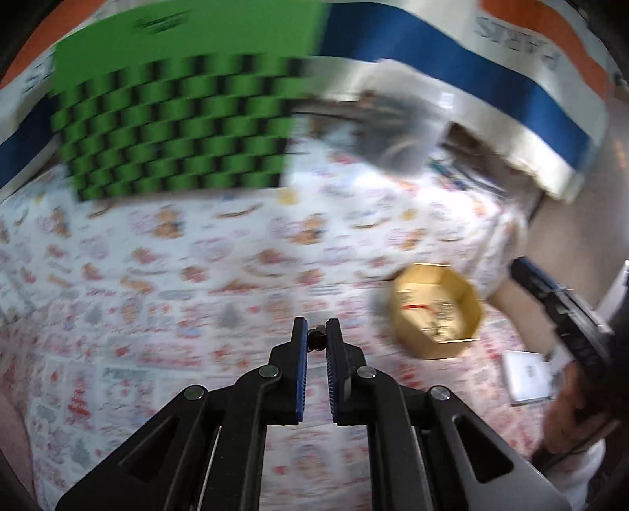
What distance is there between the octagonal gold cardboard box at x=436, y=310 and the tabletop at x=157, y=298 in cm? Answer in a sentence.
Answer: The octagonal gold cardboard box at x=436, y=310 and the tabletop at x=157, y=298 sit about 34.5 cm from each other.
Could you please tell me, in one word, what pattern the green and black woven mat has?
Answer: Checkered
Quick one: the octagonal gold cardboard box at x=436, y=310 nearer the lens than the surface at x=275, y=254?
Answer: No.
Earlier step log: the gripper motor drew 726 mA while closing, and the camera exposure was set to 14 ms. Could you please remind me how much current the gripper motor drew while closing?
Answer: The gripper motor drew 726 mA while closing.
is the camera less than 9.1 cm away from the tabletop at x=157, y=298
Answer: No.
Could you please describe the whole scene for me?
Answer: A black gripper reaches in from the bottom of the view over a surface covered with a colourful printed cloth. A gold container with small items inside sits to the right, and a green and black woven piece lies at the top near striped fabric. On the right side, a person's hand can be seen by a dark device.
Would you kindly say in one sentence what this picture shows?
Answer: A black two-fingered gripper is held over a surface covered with a printed cloth, with a gold open container and a green and black woven mat nearby.
